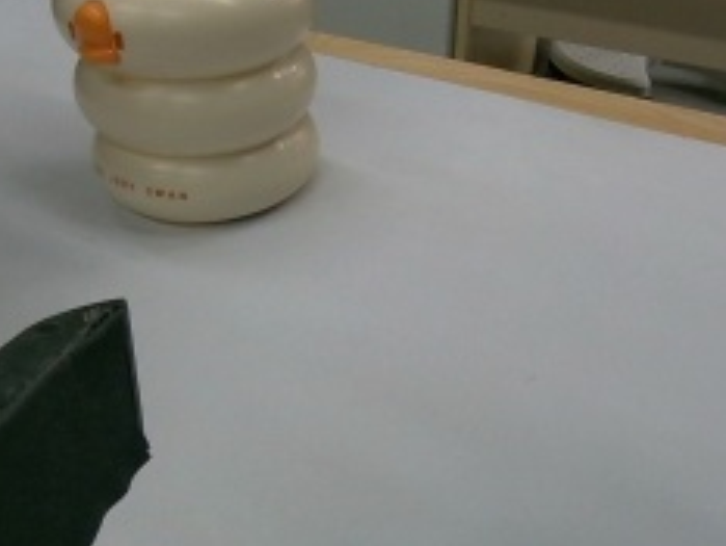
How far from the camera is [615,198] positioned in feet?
1.048

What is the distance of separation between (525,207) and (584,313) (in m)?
0.077

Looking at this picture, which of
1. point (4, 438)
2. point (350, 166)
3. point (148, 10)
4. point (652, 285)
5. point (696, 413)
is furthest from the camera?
point (350, 166)

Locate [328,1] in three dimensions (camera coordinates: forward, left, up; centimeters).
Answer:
(161.5, 7.9, 64.3)

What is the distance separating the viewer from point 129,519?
7.27 inches

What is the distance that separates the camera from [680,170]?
34.2 centimetres

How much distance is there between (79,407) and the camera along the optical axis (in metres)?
0.078

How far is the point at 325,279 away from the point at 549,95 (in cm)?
27.3

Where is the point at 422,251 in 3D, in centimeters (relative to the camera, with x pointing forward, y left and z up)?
(28.5, -2.5, 0.9)

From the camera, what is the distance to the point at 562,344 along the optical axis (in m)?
0.238

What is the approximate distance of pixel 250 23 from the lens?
0.256 m

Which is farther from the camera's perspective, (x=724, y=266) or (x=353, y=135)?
(x=353, y=135)

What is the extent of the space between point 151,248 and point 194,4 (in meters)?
0.099

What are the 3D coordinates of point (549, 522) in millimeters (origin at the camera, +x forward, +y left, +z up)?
(181, -51, -68)

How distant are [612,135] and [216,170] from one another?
0.222m

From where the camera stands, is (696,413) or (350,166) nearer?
(696,413)

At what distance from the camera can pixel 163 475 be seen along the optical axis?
0.196m

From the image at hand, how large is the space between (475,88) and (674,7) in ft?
3.526

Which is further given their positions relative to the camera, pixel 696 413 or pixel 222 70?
pixel 222 70

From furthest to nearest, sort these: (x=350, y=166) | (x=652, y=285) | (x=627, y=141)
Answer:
(x=627, y=141) > (x=350, y=166) > (x=652, y=285)

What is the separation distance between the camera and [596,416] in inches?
8.32

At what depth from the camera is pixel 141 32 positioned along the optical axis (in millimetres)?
245

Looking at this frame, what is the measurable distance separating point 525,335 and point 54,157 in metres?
0.255
